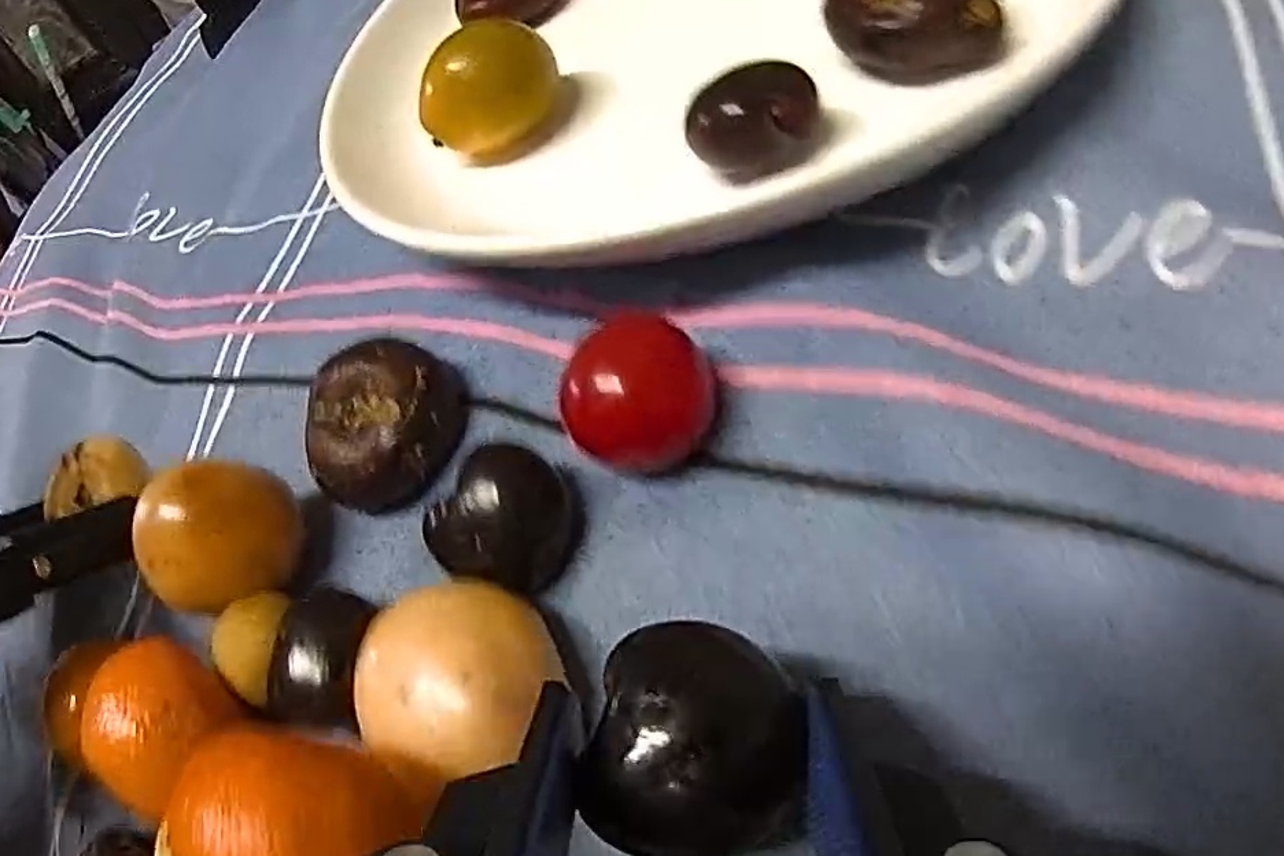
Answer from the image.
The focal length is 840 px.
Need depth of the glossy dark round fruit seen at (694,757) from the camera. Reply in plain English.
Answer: The camera sees the glossy dark round fruit seen at (694,757) at a depth of 10.3cm.
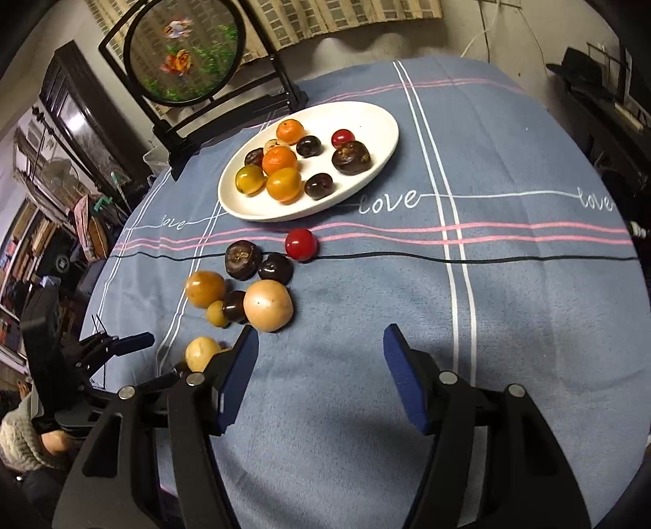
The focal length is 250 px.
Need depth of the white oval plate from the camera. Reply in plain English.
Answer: The camera sees the white oval plate at a depth of 30.7cm.
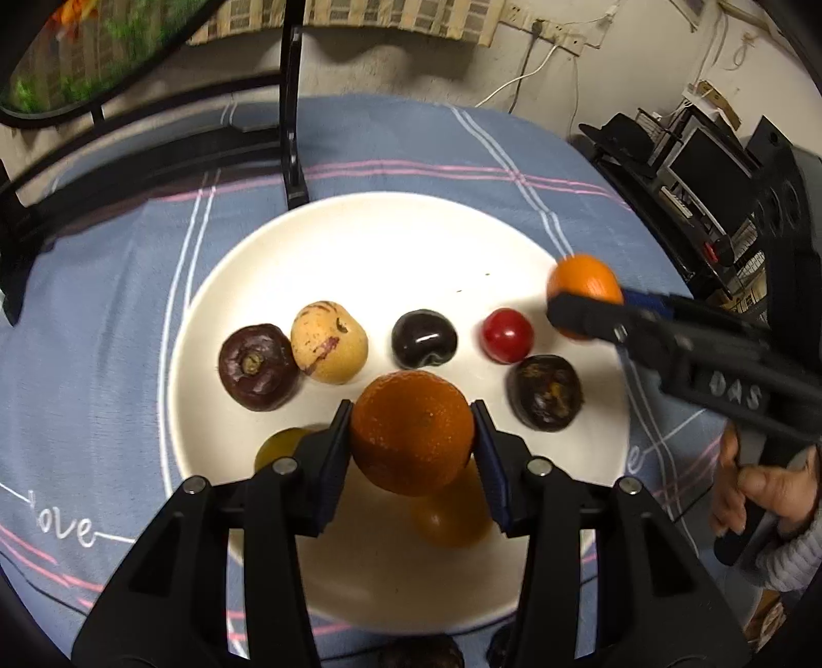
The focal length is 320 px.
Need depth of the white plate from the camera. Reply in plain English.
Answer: The camera sees the white plate at a depth of 20.8cm.
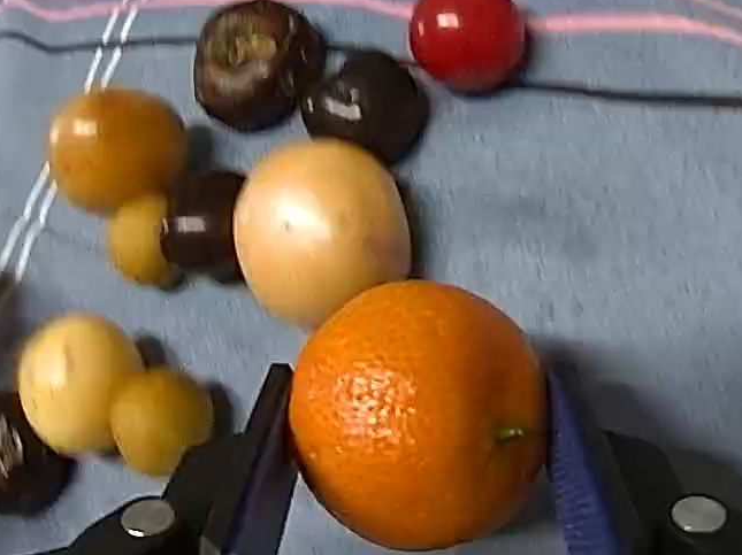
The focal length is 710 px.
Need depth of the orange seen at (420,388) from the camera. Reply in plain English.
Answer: The camera sees the orange seen at (420,388) at a depth of 9.7cm.
